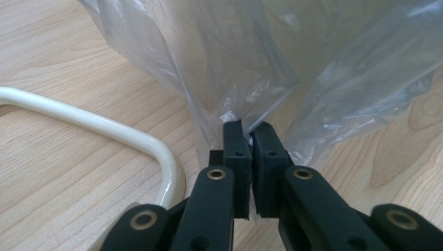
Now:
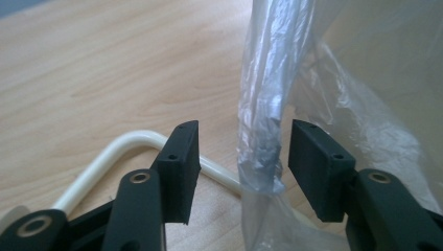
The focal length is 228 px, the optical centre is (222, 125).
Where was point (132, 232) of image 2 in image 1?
on the gripper
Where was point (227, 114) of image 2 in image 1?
[101, 70]
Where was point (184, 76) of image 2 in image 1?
[60, 41]
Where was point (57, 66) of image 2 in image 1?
out of view
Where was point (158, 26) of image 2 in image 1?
out of view
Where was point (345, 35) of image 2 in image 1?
out of view
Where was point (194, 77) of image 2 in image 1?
[71, 41]
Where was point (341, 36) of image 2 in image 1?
out of view
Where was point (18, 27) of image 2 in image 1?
out of view
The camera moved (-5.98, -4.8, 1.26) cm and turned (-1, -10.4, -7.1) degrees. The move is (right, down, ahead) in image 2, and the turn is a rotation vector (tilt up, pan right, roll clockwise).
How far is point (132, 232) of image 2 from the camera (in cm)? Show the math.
In image 1: it moves with the camera, so can't triangulate
Estimated depth: about 4.8 cm
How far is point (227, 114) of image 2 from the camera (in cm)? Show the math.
In image 1: (101, 70)
Lens distortion: small
Without the rotation = (101, 70) rotated by (1, 10.4, 7.1) degrees = (157, 59)
Parallax in x = 157 - 227 = -70 px
Pixels from centre = 157 - 222 = -65 px
Depth = (focal length * move right - pixels from centre * move ahead) / parallax = (228 * (-5.98) - (-65) * 1.26) / (-70) = (-1363.44 - (-81.9)) / (-70) = -1281.54 / (-70) = 18.3 cm
